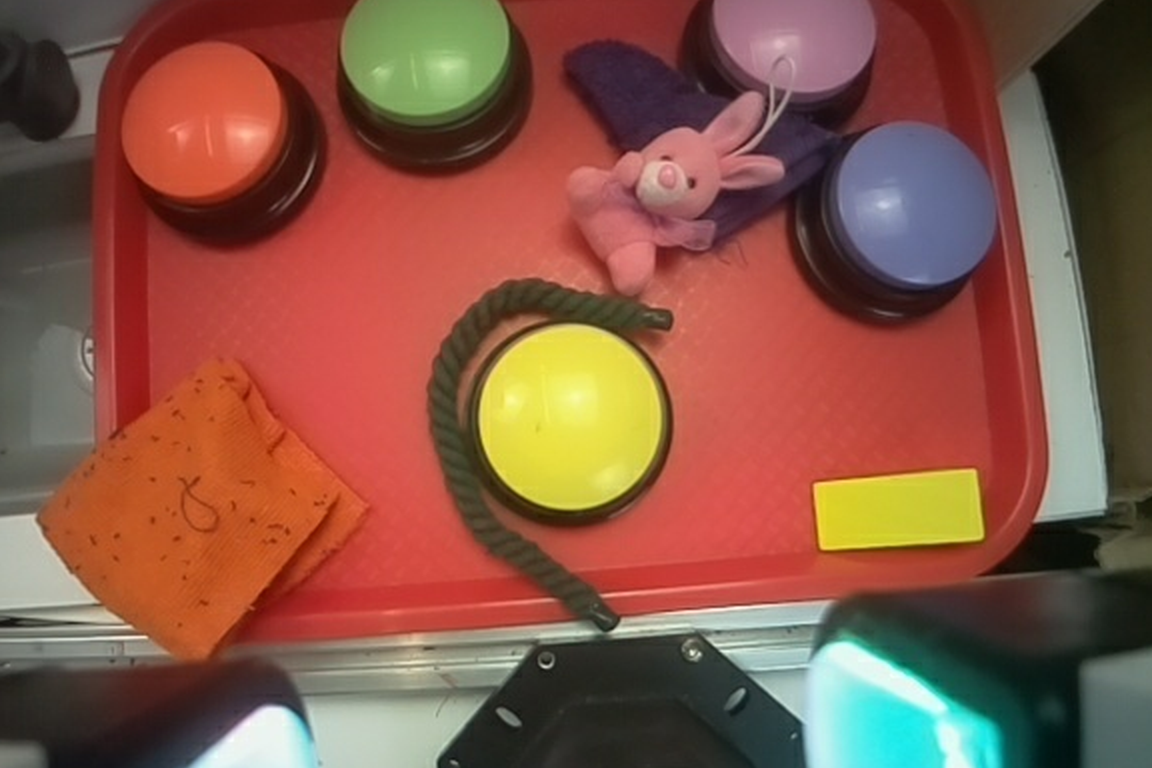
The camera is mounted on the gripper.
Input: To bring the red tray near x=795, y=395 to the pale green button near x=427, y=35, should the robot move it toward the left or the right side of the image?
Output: left
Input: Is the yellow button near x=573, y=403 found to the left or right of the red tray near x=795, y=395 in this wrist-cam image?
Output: left
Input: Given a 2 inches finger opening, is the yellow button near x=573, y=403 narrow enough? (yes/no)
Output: no
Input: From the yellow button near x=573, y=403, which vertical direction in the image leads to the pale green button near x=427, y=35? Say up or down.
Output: up
